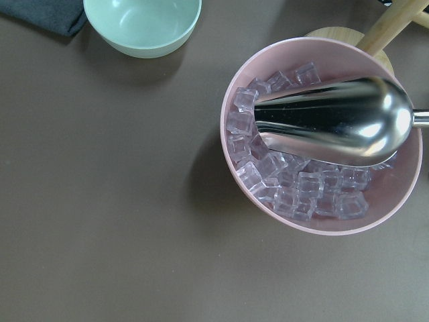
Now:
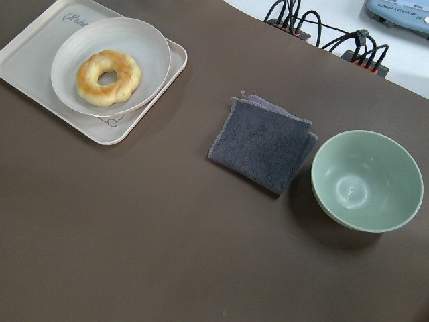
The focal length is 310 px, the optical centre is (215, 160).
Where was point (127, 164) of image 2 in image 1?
out of view
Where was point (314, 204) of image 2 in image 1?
[108, 46]
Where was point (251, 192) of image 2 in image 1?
[37, 39]
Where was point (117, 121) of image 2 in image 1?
out of view
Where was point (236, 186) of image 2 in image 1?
[19, 34]
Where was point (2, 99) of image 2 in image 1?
out of view
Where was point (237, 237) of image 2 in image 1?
[21, 86]
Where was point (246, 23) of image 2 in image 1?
out of view
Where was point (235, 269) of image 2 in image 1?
[19, 118]
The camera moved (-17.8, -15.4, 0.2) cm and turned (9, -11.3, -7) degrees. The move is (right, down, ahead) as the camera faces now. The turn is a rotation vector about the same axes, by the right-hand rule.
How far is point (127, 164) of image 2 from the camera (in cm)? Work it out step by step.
Same point in image 1: out of view, so can't triangulate
Depth ≈ 47.1 cm
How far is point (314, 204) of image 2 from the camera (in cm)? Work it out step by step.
Same point in image 1: (108, 46)
Lens distortion: small
With the camera's turn undone = (108, 46) rotated by (-9, 11.3, 7) degrees = (186, 95)
Parallax in x = 186 - 314 = -128 px
Pixels from centre = 186 - 215 = -29 px
Depth = (focal length × move right - pixels from centre × move ahead) / parallax = (310 × (-17.8) - (-29) × 0.2) / (-128) = (-5518 - (-5.8)) / (-128) = -5512.2 / (-128) = 43.1 cm
